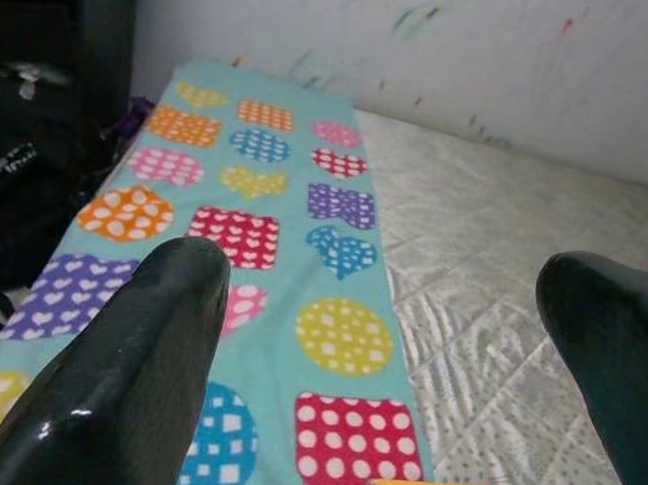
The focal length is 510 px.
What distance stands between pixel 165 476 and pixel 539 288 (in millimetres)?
77

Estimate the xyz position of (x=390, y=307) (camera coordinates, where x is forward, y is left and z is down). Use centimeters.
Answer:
(73.5, -9.7, 9.4)

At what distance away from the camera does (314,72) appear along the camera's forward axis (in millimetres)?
1401

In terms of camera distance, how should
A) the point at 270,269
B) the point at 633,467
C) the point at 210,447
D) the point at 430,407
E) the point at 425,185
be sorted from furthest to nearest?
the point at 425,185, the point at 270,269, the point at 430,407, the point at 210,447, the point at 633,467

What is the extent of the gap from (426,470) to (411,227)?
504 millimetres

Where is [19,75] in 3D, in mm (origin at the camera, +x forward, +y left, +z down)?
(1013, 588, -325)

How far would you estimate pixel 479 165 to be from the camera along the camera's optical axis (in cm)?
135.2

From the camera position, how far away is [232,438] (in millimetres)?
496

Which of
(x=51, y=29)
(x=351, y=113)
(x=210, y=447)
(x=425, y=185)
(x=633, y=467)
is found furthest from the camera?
(x=351, y=113)

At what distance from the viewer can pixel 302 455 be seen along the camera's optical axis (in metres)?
0.503

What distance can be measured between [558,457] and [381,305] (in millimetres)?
291

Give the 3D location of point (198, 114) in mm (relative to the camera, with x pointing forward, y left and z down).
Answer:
(1064, 259, -265)

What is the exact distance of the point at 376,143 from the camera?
125.7 cm

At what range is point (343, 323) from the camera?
677 mm

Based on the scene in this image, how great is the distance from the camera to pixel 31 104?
3.448 feet

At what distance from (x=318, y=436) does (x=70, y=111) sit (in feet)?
2.882

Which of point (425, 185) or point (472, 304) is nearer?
point (472, 304)

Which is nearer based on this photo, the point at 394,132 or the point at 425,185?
the point at 425,185

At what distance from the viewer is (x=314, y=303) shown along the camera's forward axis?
2.276ft

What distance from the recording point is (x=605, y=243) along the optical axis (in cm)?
116.7

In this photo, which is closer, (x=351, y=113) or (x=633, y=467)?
(x=633, y=467)

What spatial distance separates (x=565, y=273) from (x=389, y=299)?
2.180ft

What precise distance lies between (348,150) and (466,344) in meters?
0.586
